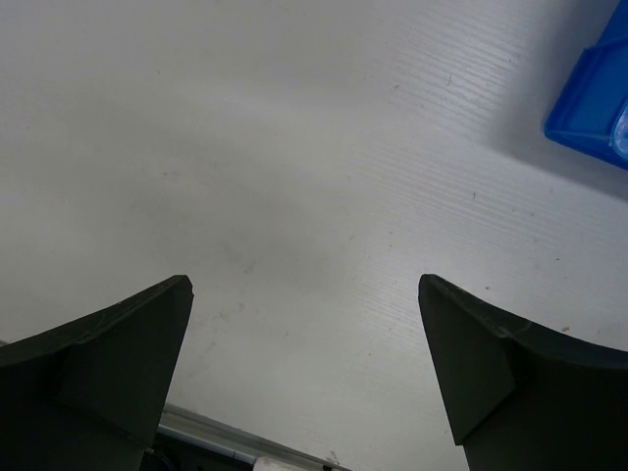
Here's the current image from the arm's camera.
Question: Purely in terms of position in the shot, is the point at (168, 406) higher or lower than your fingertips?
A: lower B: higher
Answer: A

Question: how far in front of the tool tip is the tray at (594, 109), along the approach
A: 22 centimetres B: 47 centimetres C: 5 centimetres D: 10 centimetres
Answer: D

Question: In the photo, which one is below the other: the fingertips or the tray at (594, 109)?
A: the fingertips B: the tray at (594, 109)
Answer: A

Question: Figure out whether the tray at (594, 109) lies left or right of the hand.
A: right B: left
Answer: A

